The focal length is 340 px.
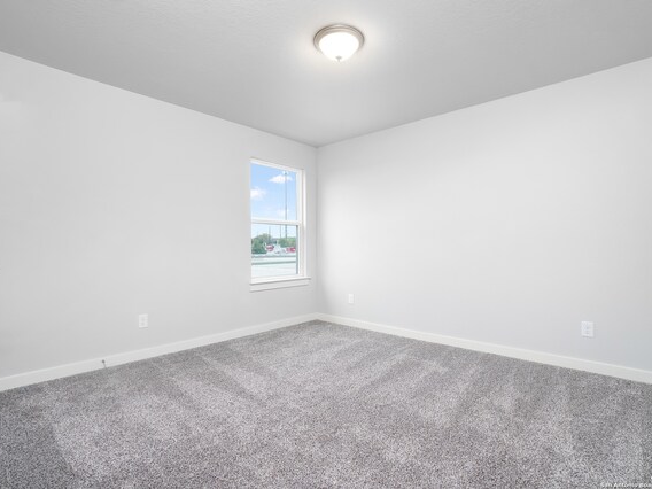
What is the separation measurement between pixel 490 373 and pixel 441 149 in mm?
2146

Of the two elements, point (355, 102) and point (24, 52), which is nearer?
point (24, 52)

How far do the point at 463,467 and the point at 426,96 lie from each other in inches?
111

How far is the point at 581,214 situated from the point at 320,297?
119 inches

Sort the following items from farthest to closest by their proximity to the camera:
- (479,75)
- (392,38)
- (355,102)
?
(355,102) > (479,75) > (392,38)

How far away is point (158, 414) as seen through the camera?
203cm

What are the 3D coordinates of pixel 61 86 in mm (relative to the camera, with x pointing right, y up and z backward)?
(-2001, 1196, -2628)

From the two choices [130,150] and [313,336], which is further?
[313,336]

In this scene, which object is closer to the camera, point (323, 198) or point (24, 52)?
point (24, 52)

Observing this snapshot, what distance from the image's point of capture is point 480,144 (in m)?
3.21

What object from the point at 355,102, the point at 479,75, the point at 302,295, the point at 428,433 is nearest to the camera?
the point at 428,433

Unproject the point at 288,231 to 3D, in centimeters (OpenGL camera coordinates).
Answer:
(-48, 17, -446)

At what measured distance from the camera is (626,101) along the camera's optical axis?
2.48 m

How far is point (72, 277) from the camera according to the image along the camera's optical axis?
2.68 metres

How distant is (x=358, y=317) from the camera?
4.18m

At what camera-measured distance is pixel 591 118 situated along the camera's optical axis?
2622mm

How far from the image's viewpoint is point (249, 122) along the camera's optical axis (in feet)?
12.2

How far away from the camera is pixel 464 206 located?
333cm

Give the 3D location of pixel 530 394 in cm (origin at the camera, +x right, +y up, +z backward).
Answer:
(137, -100, -226)

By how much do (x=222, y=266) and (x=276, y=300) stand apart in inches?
32.4

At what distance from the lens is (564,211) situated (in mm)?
2751

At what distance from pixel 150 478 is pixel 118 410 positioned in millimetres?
796

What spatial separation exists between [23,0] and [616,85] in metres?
3.87
